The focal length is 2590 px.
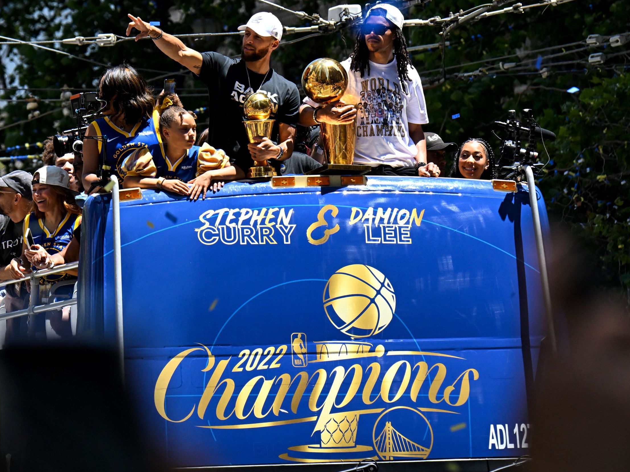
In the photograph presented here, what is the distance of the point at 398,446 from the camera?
13.7 meters

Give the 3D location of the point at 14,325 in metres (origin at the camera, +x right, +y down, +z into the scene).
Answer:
(-1.91, 0.57, 16.44)

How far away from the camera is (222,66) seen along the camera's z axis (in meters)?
16.8

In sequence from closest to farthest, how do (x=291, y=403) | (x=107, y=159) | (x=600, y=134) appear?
(x=291, y=403) < (x=107, y=159) < (x=600, y=134)

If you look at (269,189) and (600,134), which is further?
(600,134)

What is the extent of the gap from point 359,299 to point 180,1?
28.1 metres

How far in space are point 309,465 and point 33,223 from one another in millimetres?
4919

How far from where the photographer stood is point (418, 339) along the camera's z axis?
1401 cm

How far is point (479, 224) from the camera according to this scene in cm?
1454

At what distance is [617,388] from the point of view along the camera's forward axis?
18009 millimetres

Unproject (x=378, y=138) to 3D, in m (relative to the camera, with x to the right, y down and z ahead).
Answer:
(0.39, -0.60, 15.96)

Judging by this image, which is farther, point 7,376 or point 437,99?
point 437,99

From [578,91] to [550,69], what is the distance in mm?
974

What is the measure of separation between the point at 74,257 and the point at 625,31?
14746 millimetres

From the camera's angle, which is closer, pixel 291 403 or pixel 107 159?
pixel 291 403

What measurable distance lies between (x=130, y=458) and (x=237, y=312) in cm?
97

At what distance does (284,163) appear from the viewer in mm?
16761

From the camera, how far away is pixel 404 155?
52.5 ft

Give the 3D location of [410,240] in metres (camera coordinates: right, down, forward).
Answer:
(0.53, 0.02, 14.29)

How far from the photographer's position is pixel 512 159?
1568cm

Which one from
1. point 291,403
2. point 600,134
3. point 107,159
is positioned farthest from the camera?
point 600,134

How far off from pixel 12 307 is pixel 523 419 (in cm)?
436

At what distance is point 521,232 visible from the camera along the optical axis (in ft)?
48.2
